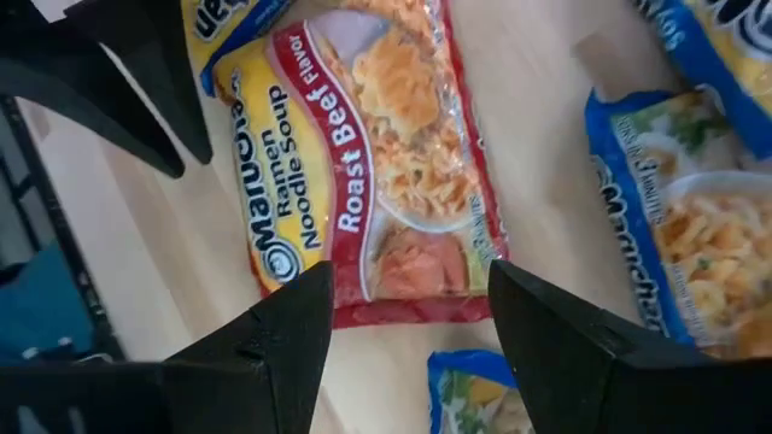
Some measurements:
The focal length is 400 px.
<question>Which vertical direction in the image should the gripper move in to avoid contact with the blue packet at (478, 405)?</question>
<answer>up</answer>
<question>Considering only the image, should the blue packet at (478, 405) be slid left or right to align with the gripper?</question>
<answer>left</answer>
<question>is the red-marked Maruchan packet at (368, 194) left of my fingertips?</question>
<answer>yep</answer>
<question>Is 30mm forward too short, in the sense that the gripper's fingertips would stop short of the blue packet at (478, 405)?</question>
<answer>nope</answer>
